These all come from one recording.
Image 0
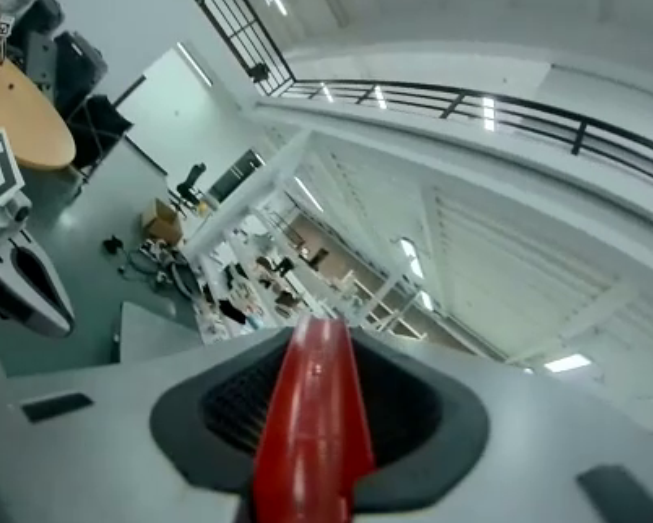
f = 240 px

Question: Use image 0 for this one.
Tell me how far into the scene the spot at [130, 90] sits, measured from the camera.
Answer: about 2.90 m

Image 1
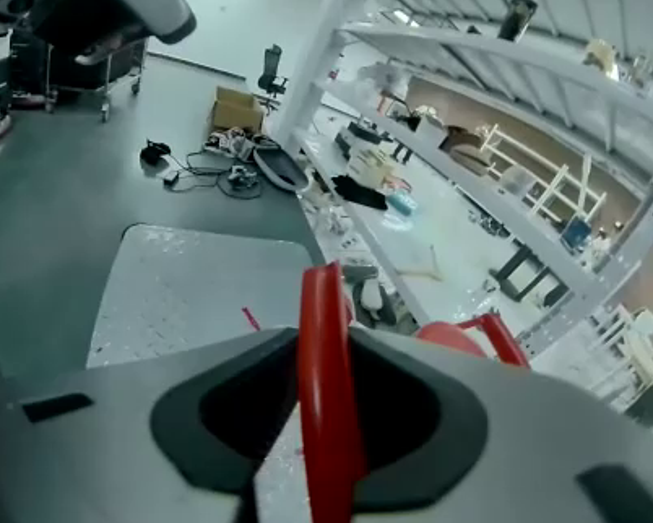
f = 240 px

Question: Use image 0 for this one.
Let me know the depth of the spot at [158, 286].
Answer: about 2.08 m

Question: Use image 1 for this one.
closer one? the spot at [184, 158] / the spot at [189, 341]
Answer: the spot at [189, 341]

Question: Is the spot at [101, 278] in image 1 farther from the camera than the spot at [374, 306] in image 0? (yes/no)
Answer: no

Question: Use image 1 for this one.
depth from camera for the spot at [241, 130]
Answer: about 1.70 m

